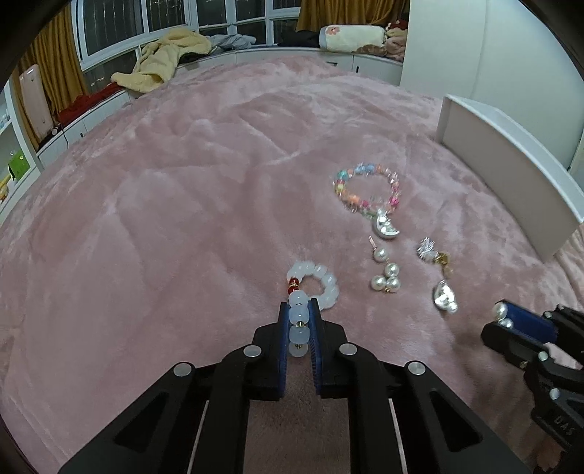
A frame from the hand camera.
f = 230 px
The distance from the camera to the surface at (207, 255) is 161 millimetres.
Of the two, the surface at (261, 158) and the surface at (200, 80), the farther is the surface at (200, 80).
The photo places the surface at (385, 236) at a depth of 180 millimetres.
The camera sees the surface at (321, 425) at a depth of 103 millimetres.
Judging by eye, the surface at (381, 323) is 139 millimetres from the camera.
The straight-line distance between the surface at (261, 158) and the surface at (200, 80) is 657 millimetres.
Along the camera's viewing axis, the surface at (315, 179) is 213 millimetres out.
